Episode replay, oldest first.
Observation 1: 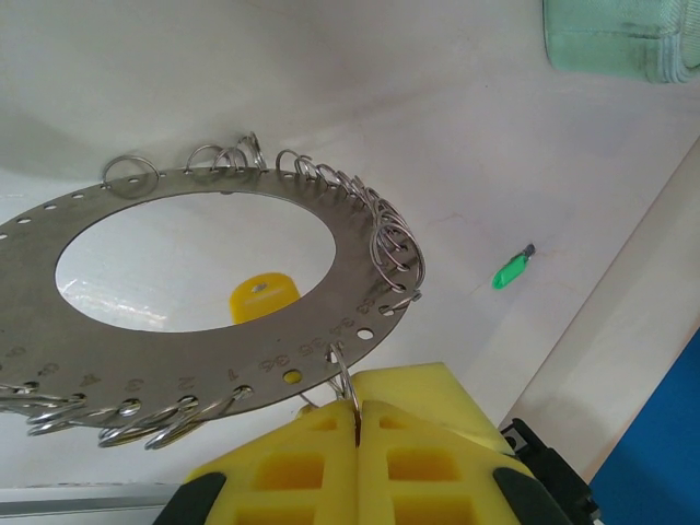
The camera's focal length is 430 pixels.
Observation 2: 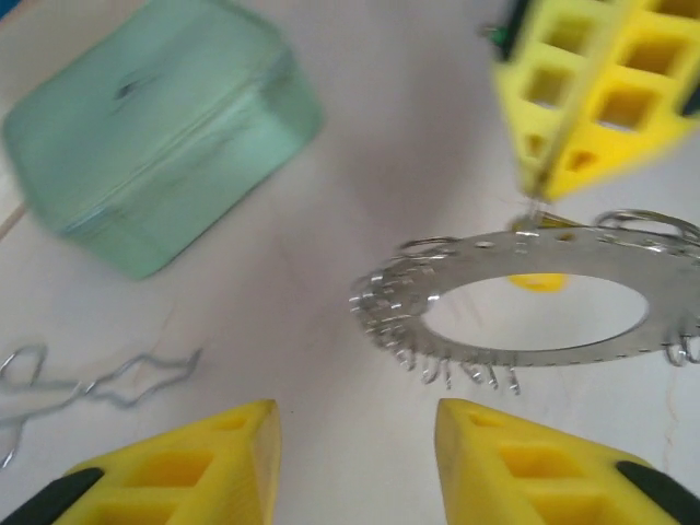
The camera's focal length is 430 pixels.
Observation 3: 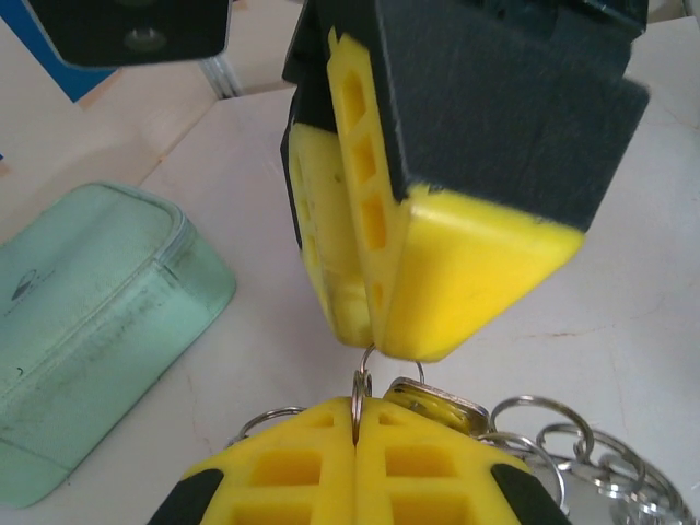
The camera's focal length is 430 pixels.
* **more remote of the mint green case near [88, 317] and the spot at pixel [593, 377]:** the mint green case near [88, 317]
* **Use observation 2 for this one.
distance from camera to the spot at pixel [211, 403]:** 314 millimetres
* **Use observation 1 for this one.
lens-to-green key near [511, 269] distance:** 436 millimetres
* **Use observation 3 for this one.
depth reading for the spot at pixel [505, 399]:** 261 millimetres
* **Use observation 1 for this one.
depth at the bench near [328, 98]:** 226 millimetres
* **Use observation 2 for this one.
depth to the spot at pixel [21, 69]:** 483 millimetres
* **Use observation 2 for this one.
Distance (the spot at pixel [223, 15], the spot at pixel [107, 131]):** 151 millimetres
